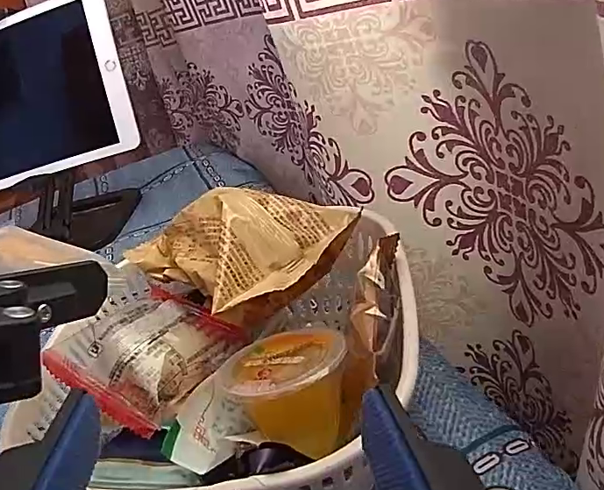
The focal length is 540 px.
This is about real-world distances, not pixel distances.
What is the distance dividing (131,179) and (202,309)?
468 mm

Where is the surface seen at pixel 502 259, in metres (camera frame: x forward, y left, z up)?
(0.272, -0.107, -0.007)

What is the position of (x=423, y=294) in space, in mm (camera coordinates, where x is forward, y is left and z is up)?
(313, -72, -29)

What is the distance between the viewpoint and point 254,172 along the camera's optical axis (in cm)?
56.4

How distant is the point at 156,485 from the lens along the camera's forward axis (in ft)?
0.553

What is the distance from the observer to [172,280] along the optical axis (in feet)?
0.792

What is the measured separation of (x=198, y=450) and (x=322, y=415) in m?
0.041

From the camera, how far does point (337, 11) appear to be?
24.7cm

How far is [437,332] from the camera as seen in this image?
32.7 centimetres

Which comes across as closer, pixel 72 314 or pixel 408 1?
pixel 72 314

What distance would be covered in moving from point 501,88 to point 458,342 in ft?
0.559

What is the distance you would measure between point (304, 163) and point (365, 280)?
339 mm

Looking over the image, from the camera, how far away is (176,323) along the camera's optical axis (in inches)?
8.20

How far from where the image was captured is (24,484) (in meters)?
0.075

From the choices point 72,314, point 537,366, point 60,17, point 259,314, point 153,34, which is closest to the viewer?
point 72,314

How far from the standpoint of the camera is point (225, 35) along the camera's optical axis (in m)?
0.500

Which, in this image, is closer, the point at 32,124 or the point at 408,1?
the point at 408,1

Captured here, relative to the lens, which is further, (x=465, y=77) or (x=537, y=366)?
(x=537, y=366)

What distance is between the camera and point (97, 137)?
0.477m

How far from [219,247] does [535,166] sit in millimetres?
139

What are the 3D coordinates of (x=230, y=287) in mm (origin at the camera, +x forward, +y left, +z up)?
(202, 27, -16)

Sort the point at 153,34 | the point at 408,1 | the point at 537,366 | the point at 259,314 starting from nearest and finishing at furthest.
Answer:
1. the point at 259,314
2. the point at 408,1
3. the point at 537,366
4. the point at 153,34

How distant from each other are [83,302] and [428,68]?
190 mm
